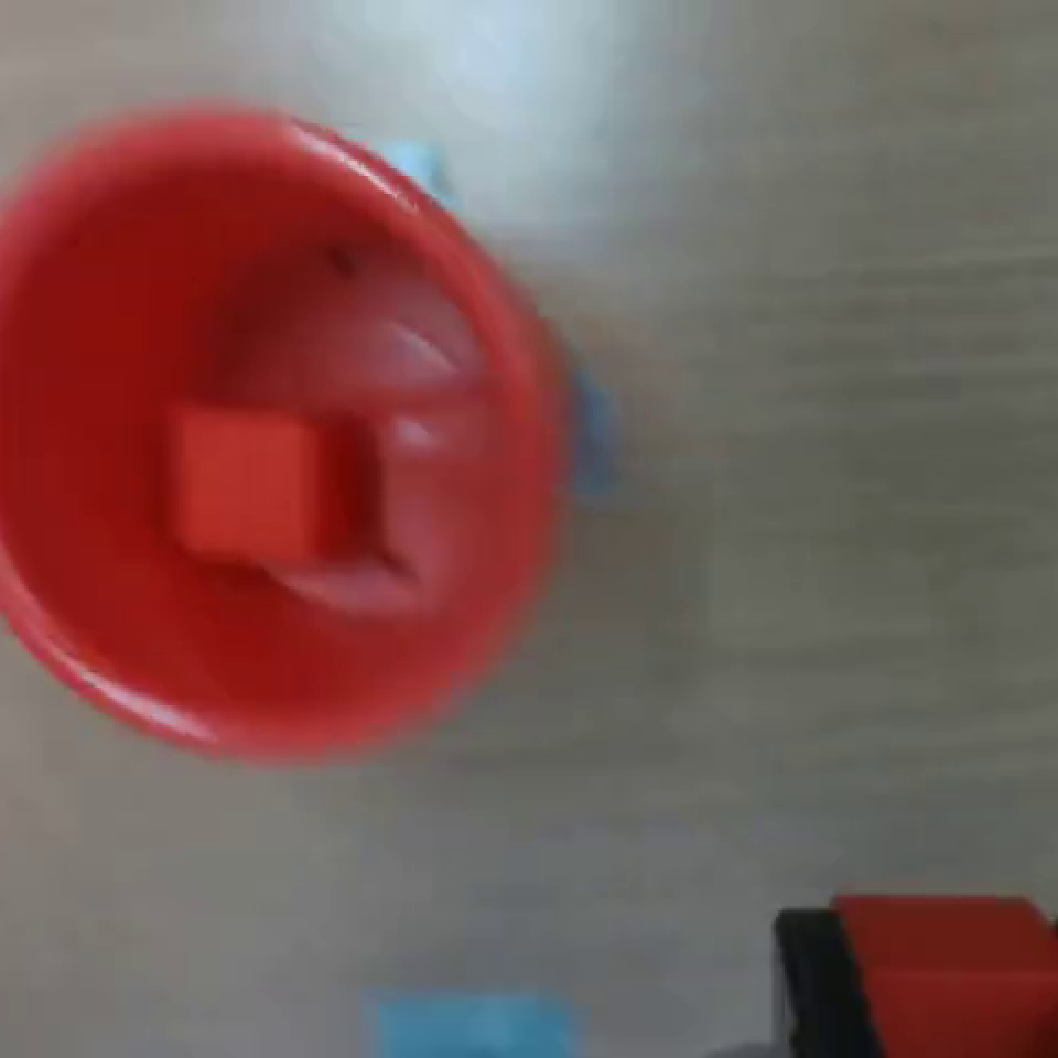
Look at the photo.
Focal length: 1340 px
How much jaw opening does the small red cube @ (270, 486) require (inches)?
1.4in
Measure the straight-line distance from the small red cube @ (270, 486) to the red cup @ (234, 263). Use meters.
0.042m
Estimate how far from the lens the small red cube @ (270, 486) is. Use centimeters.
24.8cm
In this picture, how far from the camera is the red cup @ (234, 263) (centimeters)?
25.2cm
